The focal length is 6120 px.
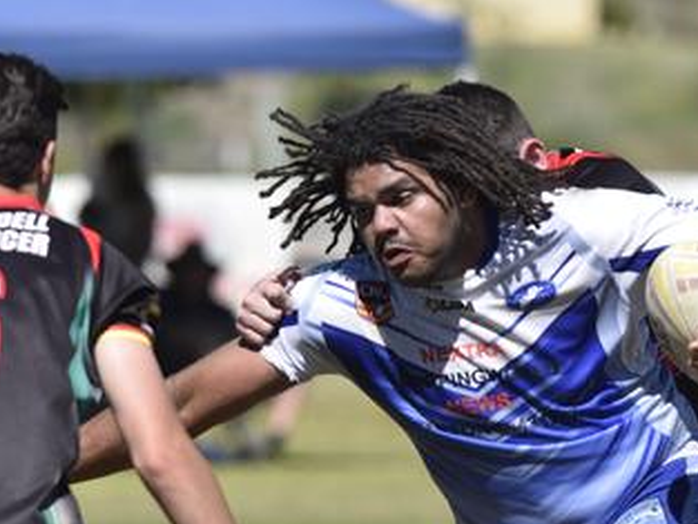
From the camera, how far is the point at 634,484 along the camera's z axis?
11.8 meters

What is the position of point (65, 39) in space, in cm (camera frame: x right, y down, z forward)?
(-174, -137, 3772)

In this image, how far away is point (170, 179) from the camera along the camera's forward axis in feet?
183

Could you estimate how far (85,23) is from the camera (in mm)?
38096

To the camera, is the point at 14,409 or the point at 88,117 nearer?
the point at 14,409

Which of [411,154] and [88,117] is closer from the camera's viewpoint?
[411,154]

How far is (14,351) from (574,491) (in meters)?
1.66

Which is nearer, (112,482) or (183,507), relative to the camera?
(183,507)

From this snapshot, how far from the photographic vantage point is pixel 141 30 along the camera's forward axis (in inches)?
1510

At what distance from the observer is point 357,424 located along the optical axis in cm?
4708

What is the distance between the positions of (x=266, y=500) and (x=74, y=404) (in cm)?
2482

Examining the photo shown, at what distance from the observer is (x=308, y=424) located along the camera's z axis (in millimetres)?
46893

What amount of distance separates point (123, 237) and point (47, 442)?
26.6 meters

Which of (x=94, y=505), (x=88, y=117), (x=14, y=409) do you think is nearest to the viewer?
(x=14, y=409)

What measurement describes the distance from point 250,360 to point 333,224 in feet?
1.26

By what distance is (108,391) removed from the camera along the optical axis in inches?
416

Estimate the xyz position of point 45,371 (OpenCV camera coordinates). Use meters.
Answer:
(-0.52, 0.19, 10.50)

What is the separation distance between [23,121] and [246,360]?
123 cm

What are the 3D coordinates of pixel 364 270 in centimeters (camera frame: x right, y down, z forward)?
(3, 2, 1191)

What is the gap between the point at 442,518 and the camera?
33.8 m

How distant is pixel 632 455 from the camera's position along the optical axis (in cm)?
1179

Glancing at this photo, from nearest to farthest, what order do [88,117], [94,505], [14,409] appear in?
[14,409]
[94,505]
[88,117]

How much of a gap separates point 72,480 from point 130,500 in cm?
2597
